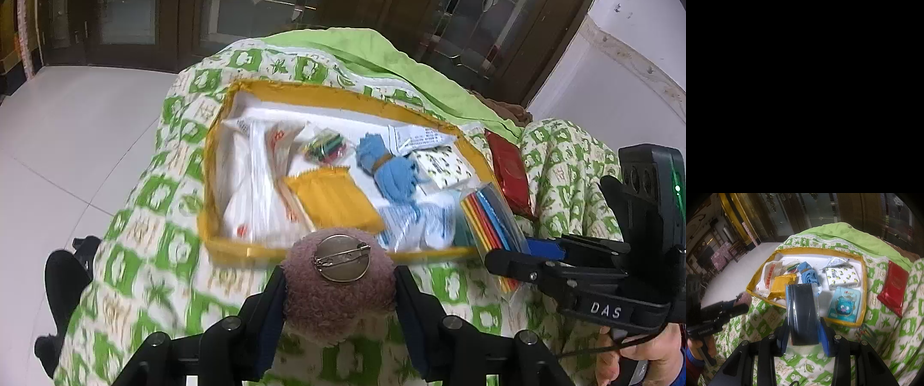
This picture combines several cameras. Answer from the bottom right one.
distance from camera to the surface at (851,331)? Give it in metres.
0.151m.
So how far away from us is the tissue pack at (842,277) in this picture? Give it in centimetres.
18.6cm.
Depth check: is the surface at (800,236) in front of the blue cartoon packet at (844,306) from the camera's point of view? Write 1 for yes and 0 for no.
0
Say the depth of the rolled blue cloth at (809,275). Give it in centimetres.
19.5cm.
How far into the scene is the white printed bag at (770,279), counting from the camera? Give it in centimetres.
24.7cm.
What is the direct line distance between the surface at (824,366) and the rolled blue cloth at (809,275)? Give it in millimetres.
191mm.
